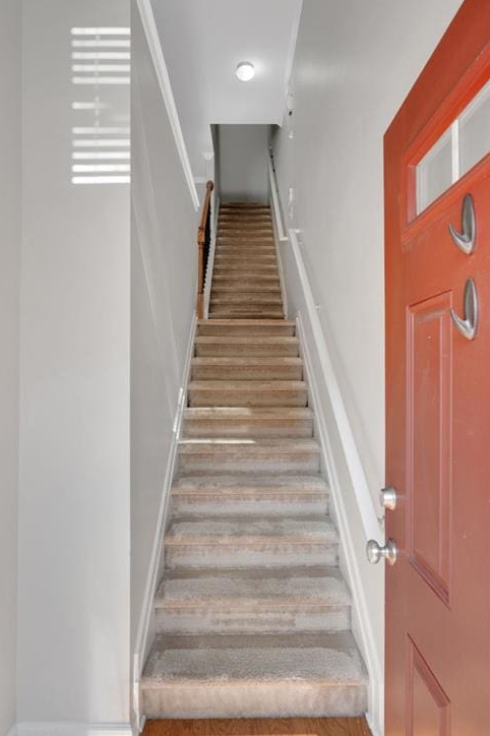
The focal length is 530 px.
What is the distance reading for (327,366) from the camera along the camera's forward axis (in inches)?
102

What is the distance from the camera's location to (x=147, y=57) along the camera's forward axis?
215 cm

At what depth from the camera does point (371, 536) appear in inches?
65.7

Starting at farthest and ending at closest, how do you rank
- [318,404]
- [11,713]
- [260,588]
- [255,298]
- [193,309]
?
1. [255,298]
2. [193,309]
3. [318,404]
4. [260,588]
5. [11,713]

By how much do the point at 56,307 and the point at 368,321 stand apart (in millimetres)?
1092

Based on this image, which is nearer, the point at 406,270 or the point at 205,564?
the point at 406,270

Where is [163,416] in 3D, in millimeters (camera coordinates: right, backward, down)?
(-396, -2579, 234)

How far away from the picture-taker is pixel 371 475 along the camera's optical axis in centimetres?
185

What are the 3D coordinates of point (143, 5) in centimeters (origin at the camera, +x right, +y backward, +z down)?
(-38, -200, -136)

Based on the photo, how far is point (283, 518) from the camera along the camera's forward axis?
265cm

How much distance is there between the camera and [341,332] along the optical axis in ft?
7.99

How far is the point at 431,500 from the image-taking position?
1.03 m

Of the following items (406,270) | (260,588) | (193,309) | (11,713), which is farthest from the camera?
(193,309)

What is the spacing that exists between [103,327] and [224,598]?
1.21m

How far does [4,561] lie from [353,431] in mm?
1320

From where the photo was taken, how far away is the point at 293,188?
448 centimetres

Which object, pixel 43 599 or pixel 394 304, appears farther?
pixel 43 599

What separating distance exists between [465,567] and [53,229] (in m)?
1.59

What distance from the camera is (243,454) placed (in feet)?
9.68

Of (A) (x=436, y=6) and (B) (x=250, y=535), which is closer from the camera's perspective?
(A) (x=436, y=6)

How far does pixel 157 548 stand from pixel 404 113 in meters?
1.87

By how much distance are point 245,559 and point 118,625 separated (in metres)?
0.78

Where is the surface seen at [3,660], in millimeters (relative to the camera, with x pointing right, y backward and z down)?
(-760, -1678, 920)
